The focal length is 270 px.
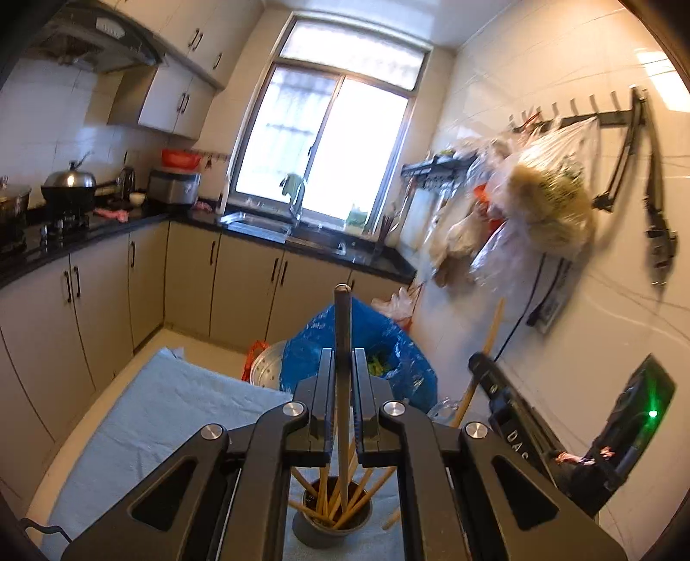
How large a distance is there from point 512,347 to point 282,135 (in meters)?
1.94

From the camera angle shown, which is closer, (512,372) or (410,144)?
(512,372)

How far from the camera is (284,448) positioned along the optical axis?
2.61 inches

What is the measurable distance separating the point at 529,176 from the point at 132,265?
1517 millimetres

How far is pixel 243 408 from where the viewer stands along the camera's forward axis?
42.3 centimetres

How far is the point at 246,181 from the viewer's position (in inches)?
70.91

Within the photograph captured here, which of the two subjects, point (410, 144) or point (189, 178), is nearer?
point (189, 178)

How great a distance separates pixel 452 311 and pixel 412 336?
322mm

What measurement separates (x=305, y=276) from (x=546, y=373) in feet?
3.85

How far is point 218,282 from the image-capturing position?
4.503 ft

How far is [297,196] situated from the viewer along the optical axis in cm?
162.3

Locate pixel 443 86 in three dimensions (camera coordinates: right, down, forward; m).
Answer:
(0.759, -1.526, 1.478)

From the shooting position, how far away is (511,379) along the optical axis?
0.55 metres

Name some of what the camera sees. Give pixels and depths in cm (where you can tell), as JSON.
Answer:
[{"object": "dark cup", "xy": [332, 524]}, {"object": "blue plastic bag", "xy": [388, 345]}, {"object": "cloth-covered table", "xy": [164, 414], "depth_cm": 33.2}, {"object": "wooden chopstick", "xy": [343, 328]}]

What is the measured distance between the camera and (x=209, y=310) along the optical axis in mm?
1433

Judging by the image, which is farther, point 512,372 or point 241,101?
point 241,101

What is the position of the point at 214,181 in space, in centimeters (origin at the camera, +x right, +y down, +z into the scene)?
(-93.3, -76.9, 165.1)

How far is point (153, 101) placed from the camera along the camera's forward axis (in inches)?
34.03
